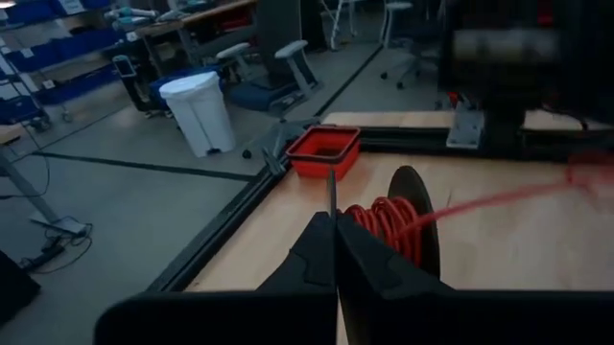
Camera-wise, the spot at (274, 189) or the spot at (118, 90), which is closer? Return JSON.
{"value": "spot at (274, 189)"}
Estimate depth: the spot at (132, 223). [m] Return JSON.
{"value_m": 2.01}
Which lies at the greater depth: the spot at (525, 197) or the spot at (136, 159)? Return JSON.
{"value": "spot at (136, 159)"}
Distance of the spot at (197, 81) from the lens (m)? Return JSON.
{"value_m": 2.28}
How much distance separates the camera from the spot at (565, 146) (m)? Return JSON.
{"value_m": 0.46}
